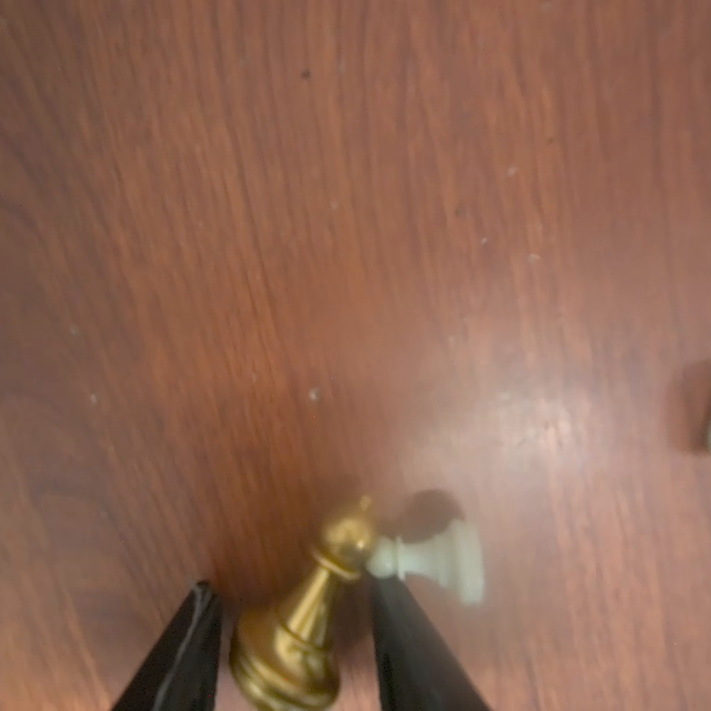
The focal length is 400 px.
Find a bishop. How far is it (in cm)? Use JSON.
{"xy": [305, 627], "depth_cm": 9.0}
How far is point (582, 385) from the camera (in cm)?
9.1
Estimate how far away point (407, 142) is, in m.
0.083
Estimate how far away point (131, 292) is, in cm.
9.1
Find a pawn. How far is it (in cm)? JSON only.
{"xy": [429, 563], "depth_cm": 10.1}
